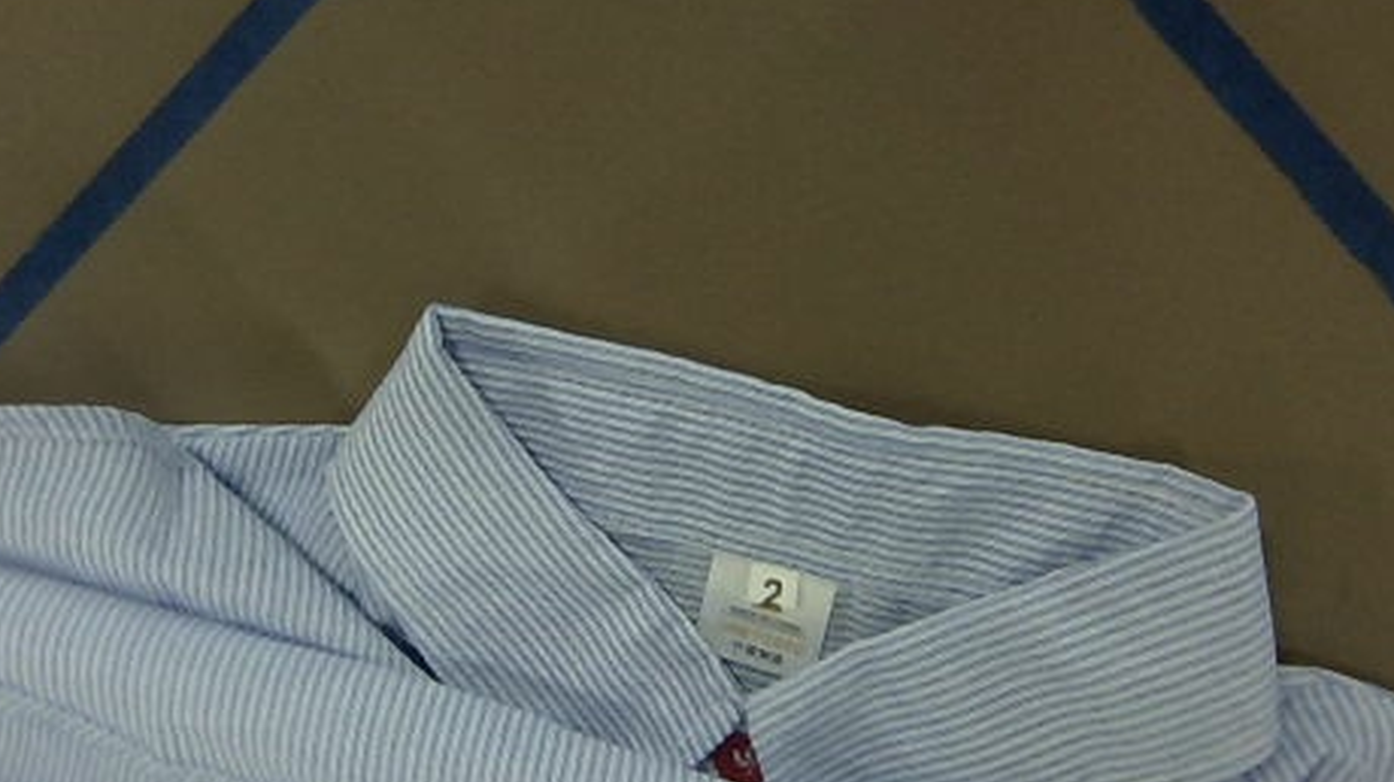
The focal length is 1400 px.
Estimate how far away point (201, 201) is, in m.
0.298
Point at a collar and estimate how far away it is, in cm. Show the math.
Pixel: (1050, 650)
Edges: (331, 494), (1274, 707)
Size in the image = sqrt((1274 - 331)^2 + (707 - 494)^2) = 967 px
Physical size ≈ 18.5 cm
Distance = focal length * physical size / size in the image = 1400 * 18.5 / 967 = 26.8 cm
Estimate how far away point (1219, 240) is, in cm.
25.8
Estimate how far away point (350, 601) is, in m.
0.298
